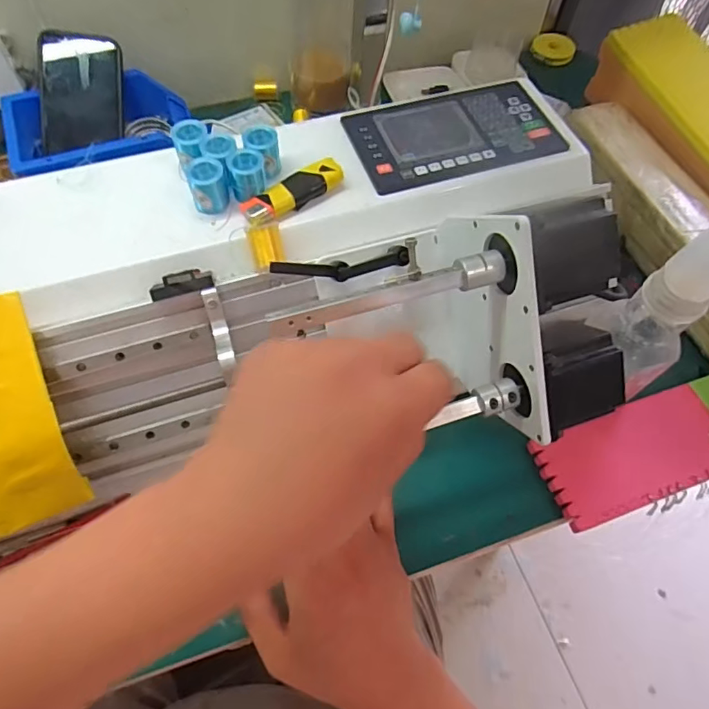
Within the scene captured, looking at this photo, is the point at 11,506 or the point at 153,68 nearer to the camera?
the point at 11,506

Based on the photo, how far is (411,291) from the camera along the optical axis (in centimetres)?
28.7

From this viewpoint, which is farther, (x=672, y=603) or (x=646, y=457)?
(x=672, y=603)

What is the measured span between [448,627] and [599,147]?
0.875 m

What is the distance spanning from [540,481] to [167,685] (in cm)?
44.0

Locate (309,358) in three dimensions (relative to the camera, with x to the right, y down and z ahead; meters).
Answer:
(-0.020, 0.002, 0.228)

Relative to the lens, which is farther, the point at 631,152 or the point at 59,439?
the point at 631,152

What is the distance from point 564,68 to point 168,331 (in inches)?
25.76

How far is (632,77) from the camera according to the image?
559 mm

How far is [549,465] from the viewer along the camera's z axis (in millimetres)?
414

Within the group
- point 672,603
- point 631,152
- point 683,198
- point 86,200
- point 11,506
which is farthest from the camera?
point 672,603

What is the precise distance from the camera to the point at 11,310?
31.9cm

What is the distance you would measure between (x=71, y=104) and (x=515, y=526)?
22.56 inches

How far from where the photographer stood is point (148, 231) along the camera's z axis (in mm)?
367

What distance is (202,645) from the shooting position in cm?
34.8

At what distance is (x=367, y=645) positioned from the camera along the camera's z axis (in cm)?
32.5

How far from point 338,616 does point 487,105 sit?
416 mm

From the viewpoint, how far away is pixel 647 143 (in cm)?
53.0

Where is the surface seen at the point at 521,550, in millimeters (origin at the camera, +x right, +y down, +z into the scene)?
(336, 394, 1030)

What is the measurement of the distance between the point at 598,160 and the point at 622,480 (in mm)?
327

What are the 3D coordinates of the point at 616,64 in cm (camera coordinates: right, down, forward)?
(29.4, -32.5, 57.5)

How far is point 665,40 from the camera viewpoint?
1.795ft

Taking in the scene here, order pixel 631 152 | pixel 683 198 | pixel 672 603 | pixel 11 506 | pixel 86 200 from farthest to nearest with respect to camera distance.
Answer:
pixel 672 603
pixel 631 152
pixel 683 198
pixel 86 200
pixel 11 506
